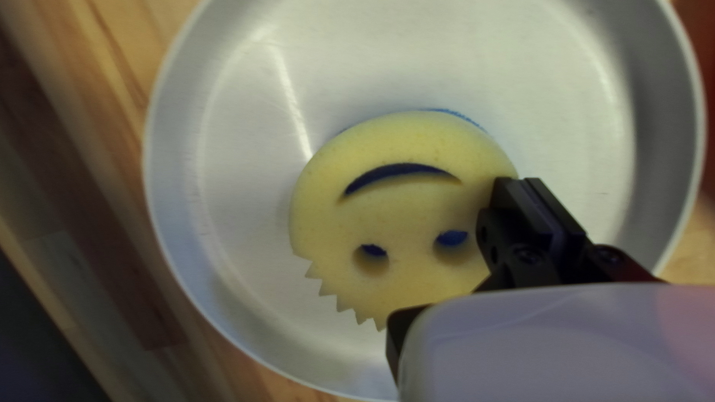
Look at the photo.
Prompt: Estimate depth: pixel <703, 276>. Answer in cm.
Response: 21.8

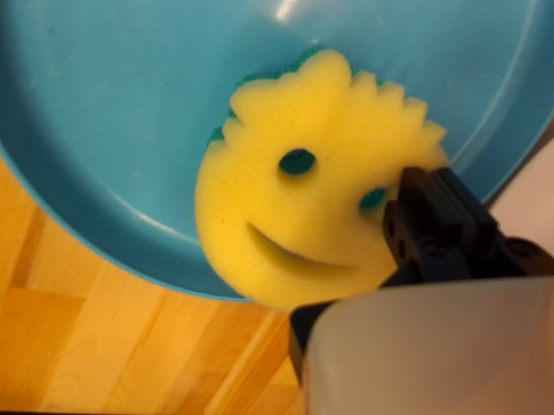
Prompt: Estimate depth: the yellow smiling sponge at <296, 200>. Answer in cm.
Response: 15.5

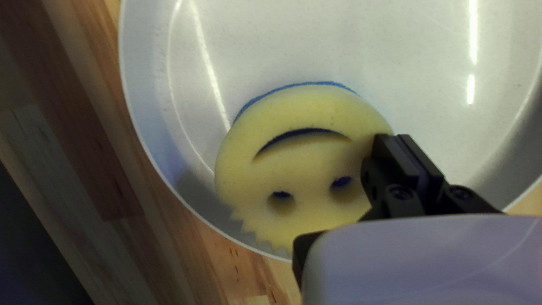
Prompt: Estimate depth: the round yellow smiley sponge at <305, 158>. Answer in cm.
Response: 15.8

